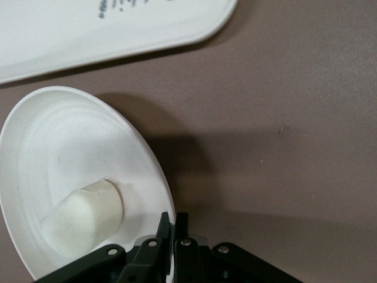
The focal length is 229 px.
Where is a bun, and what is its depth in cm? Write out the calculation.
Position in the image: (82, 218)
Edges: (67, 196), (102, 241)
Apparent size = √((102 - 67)² + (241 - 196)²) = 57 px
Physical size ≈ 4.1 cm
Depth = focal length · physical size / apparent size = 229 · 4.1 / 57 = 16.5 cm
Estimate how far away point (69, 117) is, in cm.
18.4
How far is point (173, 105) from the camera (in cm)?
17.1
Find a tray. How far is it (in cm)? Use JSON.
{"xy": [88, 34], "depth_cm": 18.8}
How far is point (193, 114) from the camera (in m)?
0.166
